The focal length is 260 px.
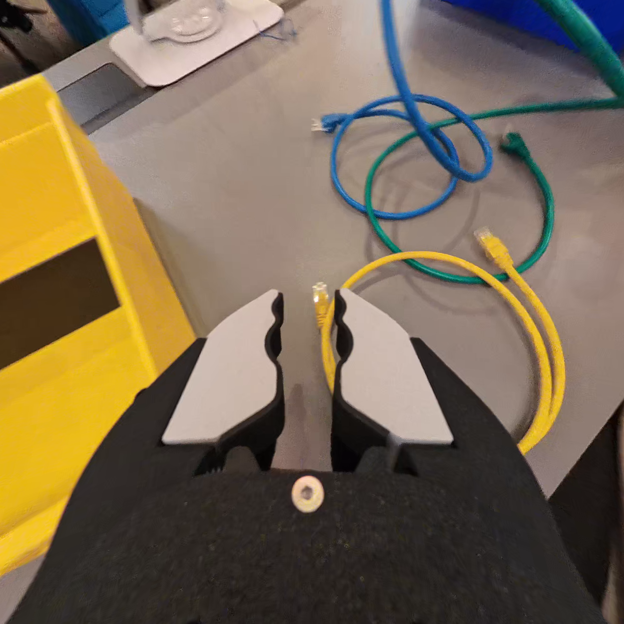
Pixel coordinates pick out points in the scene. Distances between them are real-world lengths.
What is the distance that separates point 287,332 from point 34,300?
0.611ft

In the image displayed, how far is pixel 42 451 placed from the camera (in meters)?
0.206

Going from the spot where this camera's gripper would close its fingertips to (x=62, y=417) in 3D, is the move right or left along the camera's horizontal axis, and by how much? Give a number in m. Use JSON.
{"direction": "left", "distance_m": 0.202}

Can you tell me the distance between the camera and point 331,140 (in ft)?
0.966

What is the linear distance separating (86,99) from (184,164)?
0.673 ft

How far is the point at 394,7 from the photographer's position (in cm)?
36.8

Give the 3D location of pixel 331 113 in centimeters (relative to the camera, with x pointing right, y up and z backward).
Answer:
(2.1, 21.7, -28.7)

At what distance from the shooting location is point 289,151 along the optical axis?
295mm

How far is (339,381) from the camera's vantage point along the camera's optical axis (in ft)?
0.252

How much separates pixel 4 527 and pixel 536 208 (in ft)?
1.650

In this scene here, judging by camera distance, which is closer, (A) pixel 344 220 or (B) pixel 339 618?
(B) pixel 339 618

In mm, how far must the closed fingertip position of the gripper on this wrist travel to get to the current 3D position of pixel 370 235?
137

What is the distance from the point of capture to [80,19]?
1434 millimetres

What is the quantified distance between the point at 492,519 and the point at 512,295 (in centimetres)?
20.6

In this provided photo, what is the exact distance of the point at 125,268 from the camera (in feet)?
0.492

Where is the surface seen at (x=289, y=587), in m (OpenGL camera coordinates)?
(-0.003, -0.041, -0.039)

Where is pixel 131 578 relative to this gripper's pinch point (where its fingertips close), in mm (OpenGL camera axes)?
(-26, -50, 104)

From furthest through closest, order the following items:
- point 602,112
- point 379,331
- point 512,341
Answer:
point 602,112 → point 512,341 → point 379,331

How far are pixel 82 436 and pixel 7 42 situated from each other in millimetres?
1809

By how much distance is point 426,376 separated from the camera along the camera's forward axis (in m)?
0.078

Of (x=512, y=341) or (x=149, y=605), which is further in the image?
(x=512, y=341)

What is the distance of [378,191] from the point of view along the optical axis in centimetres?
26.7

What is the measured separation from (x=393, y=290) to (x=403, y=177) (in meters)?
0.128

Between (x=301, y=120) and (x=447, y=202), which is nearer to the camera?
(x=447, y=202)

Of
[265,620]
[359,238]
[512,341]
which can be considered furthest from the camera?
[359,238]

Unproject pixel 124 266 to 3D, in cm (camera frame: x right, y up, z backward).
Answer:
(-10.5, 2.6, -14.7)

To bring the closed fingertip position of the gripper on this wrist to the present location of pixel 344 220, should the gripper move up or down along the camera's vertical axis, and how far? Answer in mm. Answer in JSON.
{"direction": "up", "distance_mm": 81}
